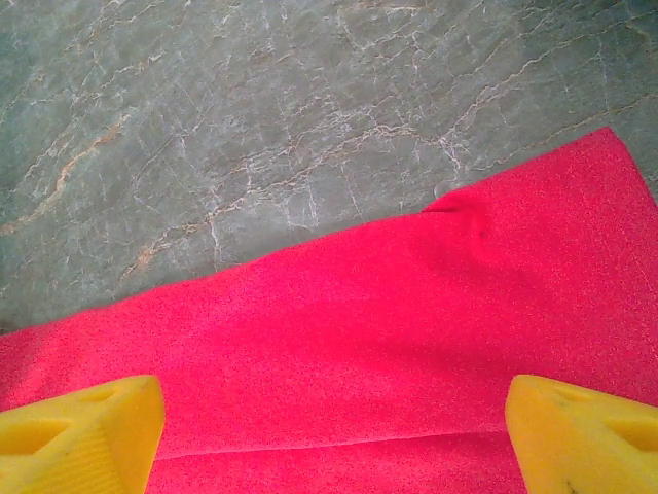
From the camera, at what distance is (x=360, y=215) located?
0.211 meters

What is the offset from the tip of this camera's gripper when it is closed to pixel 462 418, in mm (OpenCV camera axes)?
(54, 38, 74)

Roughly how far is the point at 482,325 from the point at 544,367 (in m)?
0.028

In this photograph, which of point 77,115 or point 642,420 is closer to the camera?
point 642,420

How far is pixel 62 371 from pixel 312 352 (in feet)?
0.648

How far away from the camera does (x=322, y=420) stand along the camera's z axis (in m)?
0.194

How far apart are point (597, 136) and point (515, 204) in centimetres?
4.4

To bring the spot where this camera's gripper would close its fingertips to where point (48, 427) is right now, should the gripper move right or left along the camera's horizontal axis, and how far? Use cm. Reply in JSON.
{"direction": "left", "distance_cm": 5.1}

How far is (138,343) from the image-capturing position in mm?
251

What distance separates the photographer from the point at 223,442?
0.217 metres

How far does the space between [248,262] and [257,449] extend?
0.327ft

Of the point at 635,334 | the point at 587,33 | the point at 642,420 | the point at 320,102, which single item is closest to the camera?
the point at 642,420

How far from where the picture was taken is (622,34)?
0.169 m

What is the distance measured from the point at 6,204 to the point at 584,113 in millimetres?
425

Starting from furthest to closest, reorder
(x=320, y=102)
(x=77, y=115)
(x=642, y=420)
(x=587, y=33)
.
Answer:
(x=77, y=115)
(x=320, y=102)
(x=587, y=33)
(x=642, y=420)

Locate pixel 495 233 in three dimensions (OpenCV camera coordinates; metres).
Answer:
(0.072, -0.005, 0.178)

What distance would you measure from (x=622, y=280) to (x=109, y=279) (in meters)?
0.301

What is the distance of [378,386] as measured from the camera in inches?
7.20

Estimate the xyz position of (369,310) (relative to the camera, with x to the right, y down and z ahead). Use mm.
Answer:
(17, 31, 190)

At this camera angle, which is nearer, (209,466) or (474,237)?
(474,237)

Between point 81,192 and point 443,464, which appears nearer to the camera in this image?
point 443,464

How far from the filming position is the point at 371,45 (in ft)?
0.707

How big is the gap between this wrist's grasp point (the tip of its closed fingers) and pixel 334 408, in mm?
108

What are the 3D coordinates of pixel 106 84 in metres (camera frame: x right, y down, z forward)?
(-0.171, -0.120, 0.300)

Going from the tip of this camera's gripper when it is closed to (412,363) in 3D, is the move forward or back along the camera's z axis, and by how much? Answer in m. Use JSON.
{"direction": "forward", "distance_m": 0.085}

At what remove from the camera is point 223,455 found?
223 millimetres

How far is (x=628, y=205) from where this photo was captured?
6.24 inches
